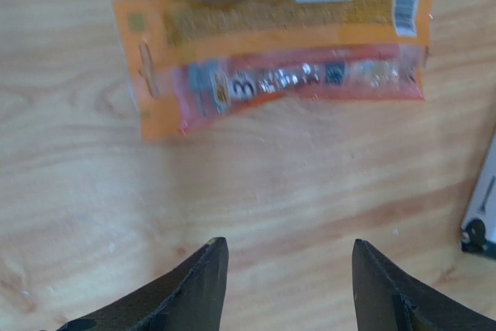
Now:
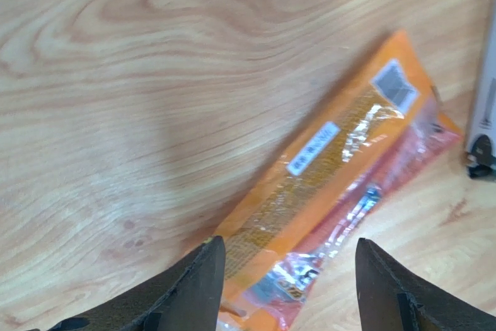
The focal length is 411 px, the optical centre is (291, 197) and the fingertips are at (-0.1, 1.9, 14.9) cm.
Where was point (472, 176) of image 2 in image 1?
[463, 249]
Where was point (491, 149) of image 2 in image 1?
[484, 233]
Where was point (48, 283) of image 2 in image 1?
[101, 291]
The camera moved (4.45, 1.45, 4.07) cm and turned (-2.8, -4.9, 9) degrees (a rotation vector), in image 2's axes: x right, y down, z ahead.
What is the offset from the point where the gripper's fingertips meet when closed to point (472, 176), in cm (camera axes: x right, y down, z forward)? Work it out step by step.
Same point in image 1: (463, 249)
Lens distortion: small
With the camera's turn undone = (463, 249) rotated by (2.8, 4.9, -9) degrees = (510, 199)
Disparity in x = 510 - 472 = 38 px
Pixels from centre = 510 - 291 = 219 px
Depth = (focal length * move right - pixels from centre * move ahead) / disparity = (411 * 4.45 - 219 * 4.07) / 38 = (1828.95 - 891.33) / 38 = 937.62 / 38 = 24.7 cm
Right of the camera = (x - centre x) * depth / focal length = (472 - 291) * 24.7 / 411 = 10.9 cm
Down from the camera = (y - centre y) * depth / focal length = (176 - 197) * 24.7 / 411 = -1.3 cm
Offset = (right, down, depth) - fingertips = (10.9, -1.3, 24.7) - (-0.1, 1.9, 14.9) = (11.0, -3.2, 9.8) cm
Between the fingers? no
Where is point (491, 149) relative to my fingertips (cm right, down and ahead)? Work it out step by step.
Same point in image 1: (484, 233)
Lens distortion: small
With the camera's turn undone = (484, 233) rotated by (2.8, 4.9, -9) degrees = (530, 179)
Disparity in x = 530 - 491 = 39 px
Pixels from centre = 530 - 291 = 239 px
Depth = (focal length * move right - pixels from centre * move ahead) / disparity = (411 * 4.45 - 239 * 4.07) / 39 = (1828.95 - 972.73) / 39 = 856.22 / 39 = 22.0 cm
Right of the camera = (x - centre x) * depth / focal length = (491 - 291) * 22.0 / 411 = 10.7 cm
Down from the camera = (y - centre y) * depth / focal length = (149 - 197) * 22.0 / 411 = -2.6 cm
Offset = (right, down, depth) - fingertips = (10.7, -2.6, 22.0) - (-0.1, 1.9, 14.9) = (10.8, -4.5, 7.1) cm
Between the fingers? no
